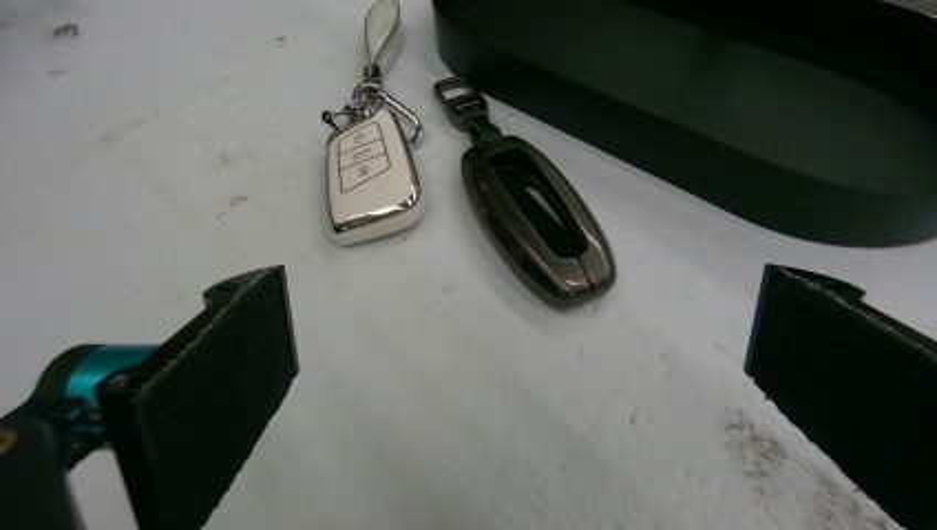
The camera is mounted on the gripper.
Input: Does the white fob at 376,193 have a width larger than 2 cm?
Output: Yes.
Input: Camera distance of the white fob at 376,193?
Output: 19.8 cm.
